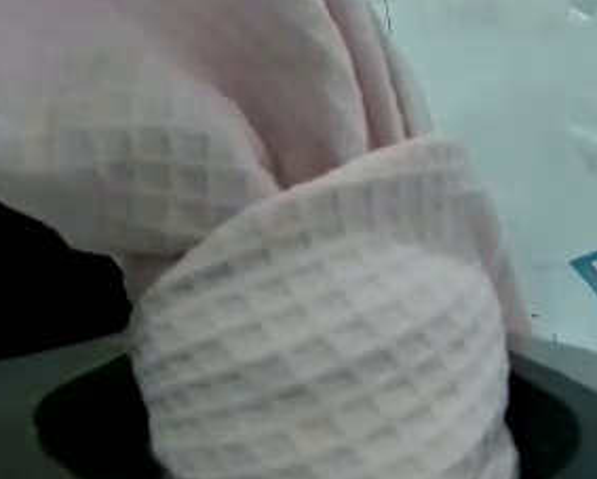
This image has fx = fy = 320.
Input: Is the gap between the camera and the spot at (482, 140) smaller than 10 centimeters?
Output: no
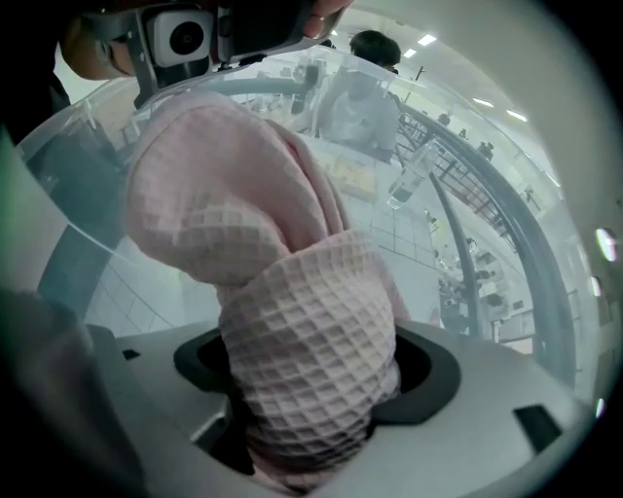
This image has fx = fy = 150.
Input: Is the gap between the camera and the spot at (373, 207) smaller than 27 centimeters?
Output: no
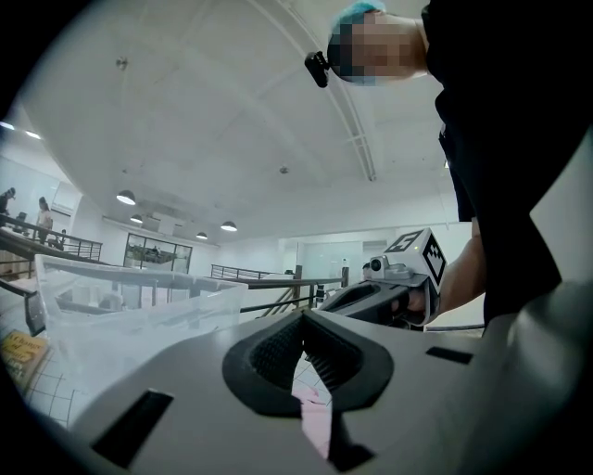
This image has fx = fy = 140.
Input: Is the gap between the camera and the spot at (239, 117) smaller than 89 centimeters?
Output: no
